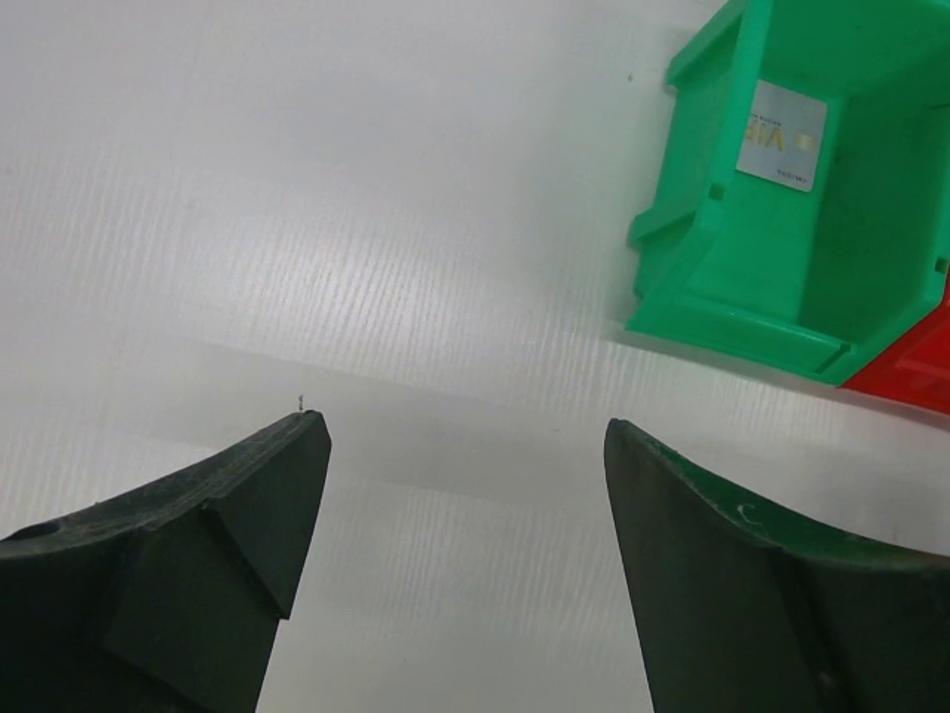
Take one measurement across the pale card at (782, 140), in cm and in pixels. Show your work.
Real size ≈ 5.4 cm
Opposite edges: (772, 182), (795, 93)
Apparent size = √((795 − 772)² + (182 − 93)²) = 92 px
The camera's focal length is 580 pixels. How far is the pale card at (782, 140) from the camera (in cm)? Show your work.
Depth = focal length × real size ÷ apparent size = 580 × 5.4 ÷ 92 = 34.0 cm
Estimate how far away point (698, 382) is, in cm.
31.7
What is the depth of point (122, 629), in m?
0.068
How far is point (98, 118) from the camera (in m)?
0.270
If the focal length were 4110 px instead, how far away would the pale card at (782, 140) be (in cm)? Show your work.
Depth = focal length × real size ÷ apparent size = 4110 × 5.4 ÷ 92 = 241.2 cm
